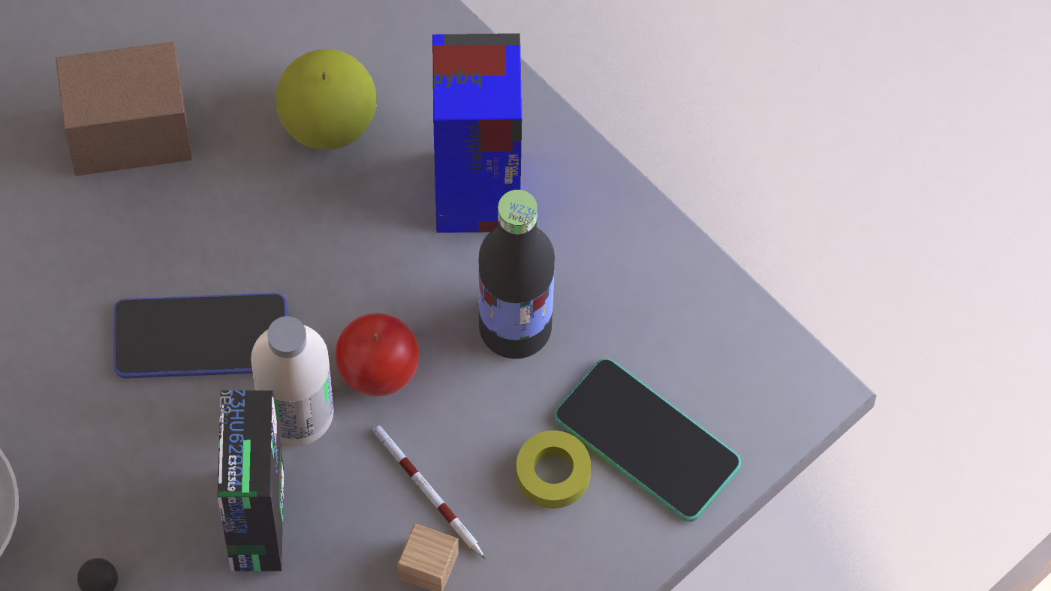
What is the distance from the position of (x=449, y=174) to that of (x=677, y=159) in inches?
40.50

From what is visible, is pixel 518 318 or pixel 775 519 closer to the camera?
pixel 518 318

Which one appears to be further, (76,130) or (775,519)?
(775,519)

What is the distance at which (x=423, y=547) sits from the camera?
3009 millimetres

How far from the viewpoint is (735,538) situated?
3.886 metres

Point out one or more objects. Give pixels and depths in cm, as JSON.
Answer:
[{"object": "cube", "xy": [428, 558], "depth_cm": 300.5}]

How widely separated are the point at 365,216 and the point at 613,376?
0.252 m

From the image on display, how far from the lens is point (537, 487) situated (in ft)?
10.003

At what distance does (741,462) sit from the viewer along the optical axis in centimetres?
308.0

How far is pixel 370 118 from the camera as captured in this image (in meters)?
3.154

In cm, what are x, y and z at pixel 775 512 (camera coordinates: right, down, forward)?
(25.6, 22.3, 389.8)

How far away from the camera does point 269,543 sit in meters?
2.978

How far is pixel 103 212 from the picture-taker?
10.377 ft

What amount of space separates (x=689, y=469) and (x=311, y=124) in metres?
0.421

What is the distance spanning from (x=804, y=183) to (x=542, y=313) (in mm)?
1047

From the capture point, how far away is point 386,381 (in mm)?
3055

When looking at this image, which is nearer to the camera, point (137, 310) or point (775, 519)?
point (137, 310)

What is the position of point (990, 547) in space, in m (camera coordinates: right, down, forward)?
(0.475, 0.258, 3.885)
